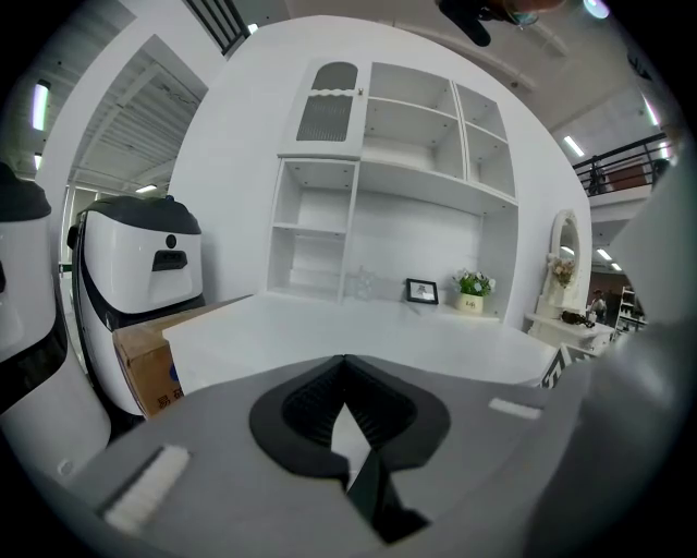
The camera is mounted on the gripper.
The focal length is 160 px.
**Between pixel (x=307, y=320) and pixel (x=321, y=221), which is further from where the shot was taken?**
pixel (x=321, y=221)

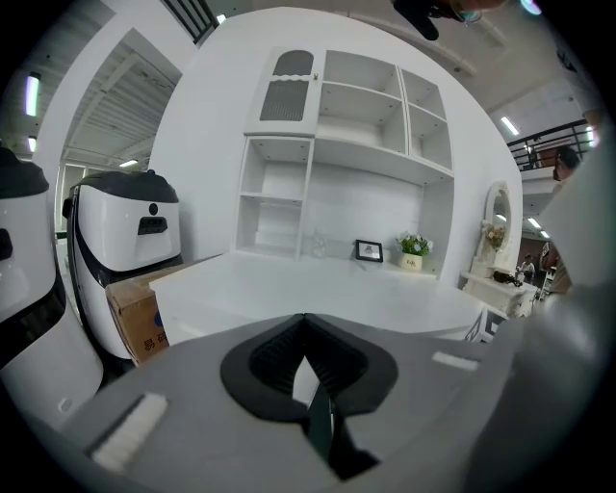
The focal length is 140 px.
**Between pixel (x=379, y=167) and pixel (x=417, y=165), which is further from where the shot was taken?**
pixel (x=379, y=167)

